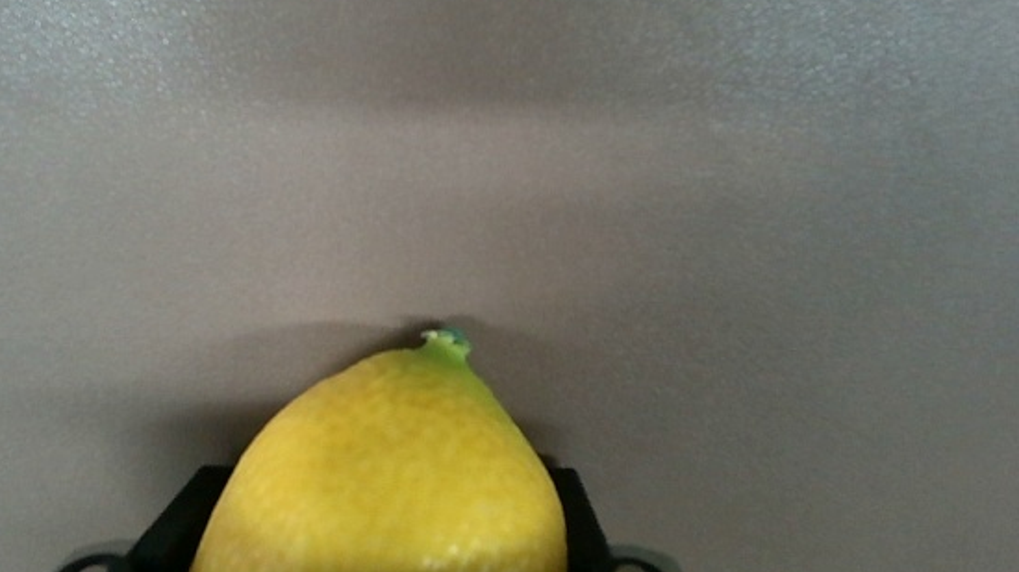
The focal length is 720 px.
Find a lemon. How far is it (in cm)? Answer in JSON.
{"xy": [382, 545], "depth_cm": 10.0}
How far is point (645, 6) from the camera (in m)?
0.13
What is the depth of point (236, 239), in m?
0.14
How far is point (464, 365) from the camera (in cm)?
13.5
